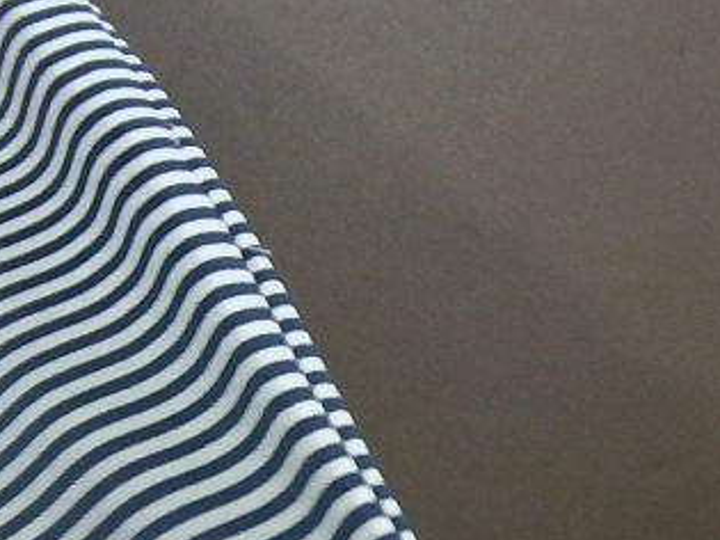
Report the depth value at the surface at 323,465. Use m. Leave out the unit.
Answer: 0.178
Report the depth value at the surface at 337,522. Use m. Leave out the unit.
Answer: 0.174
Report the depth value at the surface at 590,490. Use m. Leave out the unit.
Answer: 0.231
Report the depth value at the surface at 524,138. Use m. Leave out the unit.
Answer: 0.254
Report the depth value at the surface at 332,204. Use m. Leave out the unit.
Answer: 0.258
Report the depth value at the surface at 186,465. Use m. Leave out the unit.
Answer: 0.187
